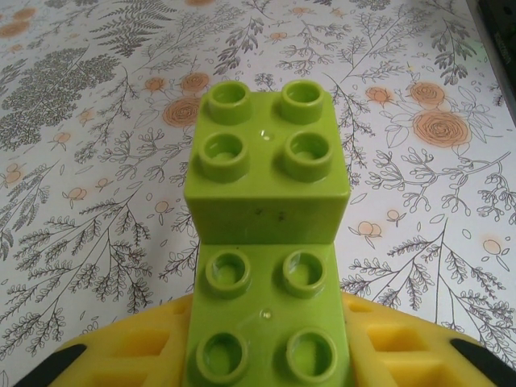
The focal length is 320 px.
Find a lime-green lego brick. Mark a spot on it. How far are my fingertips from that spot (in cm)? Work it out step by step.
Where the fingertips would meet: pixel (266, 309), depth ≈ 9.4 cm
Lime-green lego brick: pixel (247, 302), depth ≈ 6.4 cm
Ahead = object depth - fingertip depth = 6.4 - 9.4 = -3.0 cm
Right of the fingertips ≈ -0.4 cm
Down from the fingertips ≈ -1.2 cm
Total distance = sqrt(ahead^2 + right^2 + down^2) = sqrt((-3.0)^2 + (-0.4)^2 + (-1.2)^2) = 3.3 cm
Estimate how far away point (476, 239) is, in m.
0.18
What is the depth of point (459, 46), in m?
0.29
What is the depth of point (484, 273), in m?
0.17
